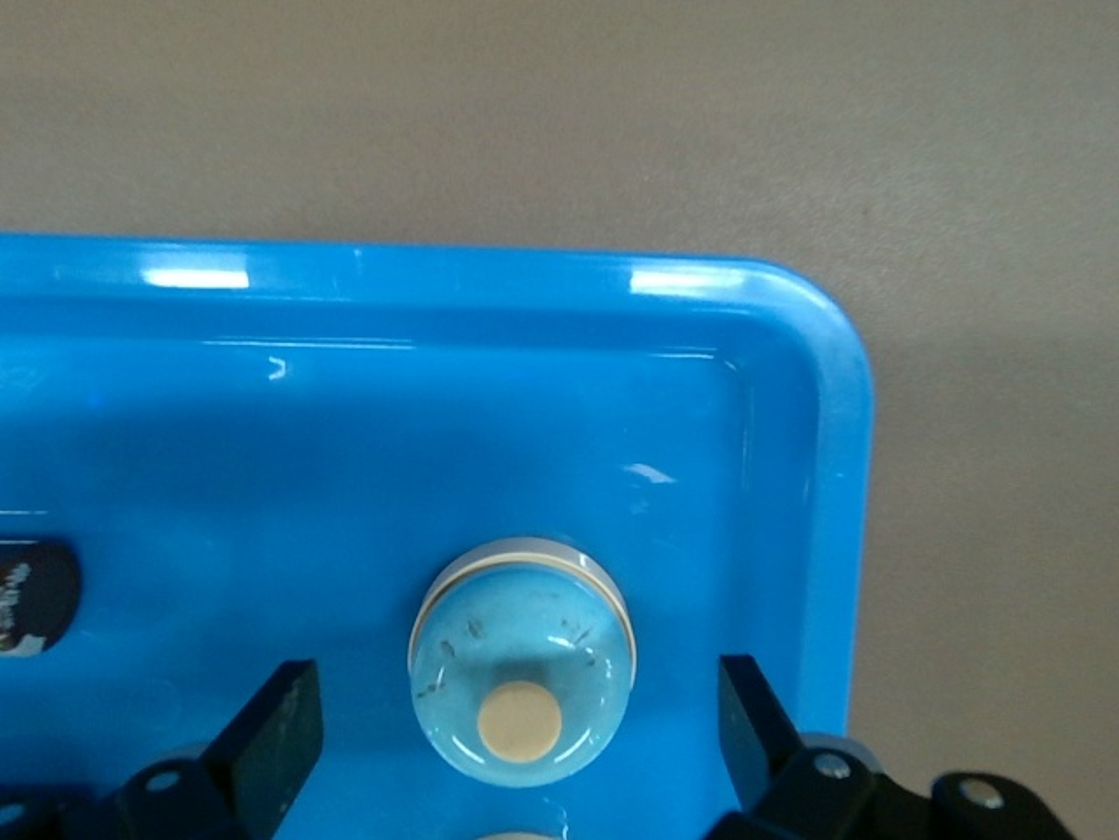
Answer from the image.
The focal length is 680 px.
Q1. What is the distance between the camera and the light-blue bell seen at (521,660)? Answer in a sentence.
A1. The light-blue bell seen at (521,660) sits 16.6 centimeters from the camera.

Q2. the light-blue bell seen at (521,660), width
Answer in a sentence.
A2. A grasp on the light-blue bell seen at (521,660) requires a jaw opening of about 6.1 centimeters.

